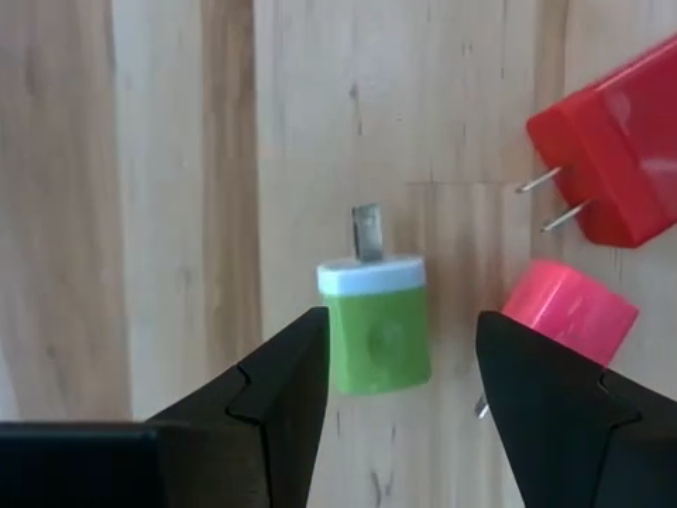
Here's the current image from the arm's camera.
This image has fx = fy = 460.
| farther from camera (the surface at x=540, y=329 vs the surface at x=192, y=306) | surface at x=192, y=306 |
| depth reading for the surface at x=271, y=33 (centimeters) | 14.1 |
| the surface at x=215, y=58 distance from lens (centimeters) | 14.2 |
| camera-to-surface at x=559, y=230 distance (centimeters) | 14.4 |
